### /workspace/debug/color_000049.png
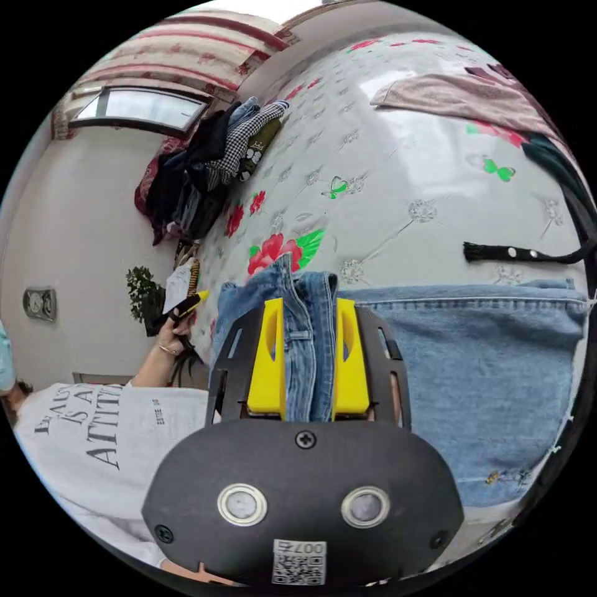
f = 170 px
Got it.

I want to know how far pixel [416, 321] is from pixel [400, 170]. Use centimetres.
18.9 cm
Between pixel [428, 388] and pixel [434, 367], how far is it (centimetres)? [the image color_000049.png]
2.1 cm
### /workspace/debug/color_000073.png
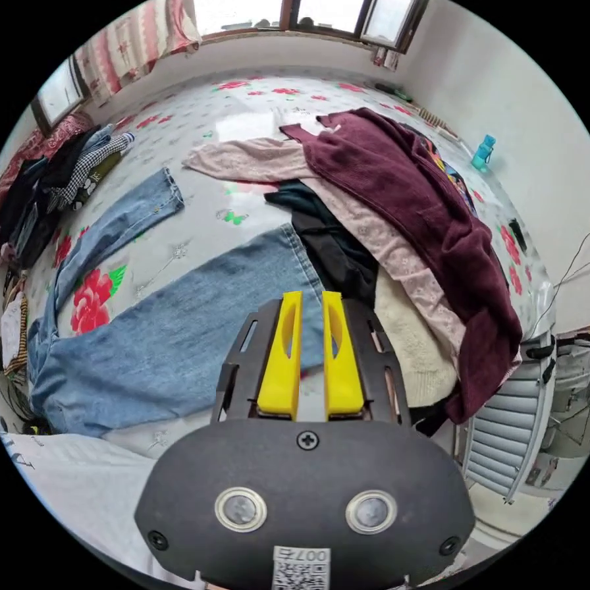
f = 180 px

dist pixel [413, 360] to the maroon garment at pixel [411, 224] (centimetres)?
20.7 cm
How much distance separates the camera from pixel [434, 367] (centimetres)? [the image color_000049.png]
12.5 cm
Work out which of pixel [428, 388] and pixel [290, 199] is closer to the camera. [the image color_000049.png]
Pixel [428, 388]
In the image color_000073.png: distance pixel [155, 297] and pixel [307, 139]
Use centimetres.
50.4 cm
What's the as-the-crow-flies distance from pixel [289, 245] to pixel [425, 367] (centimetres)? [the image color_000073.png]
29.3 cm
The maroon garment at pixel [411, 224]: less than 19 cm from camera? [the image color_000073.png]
No
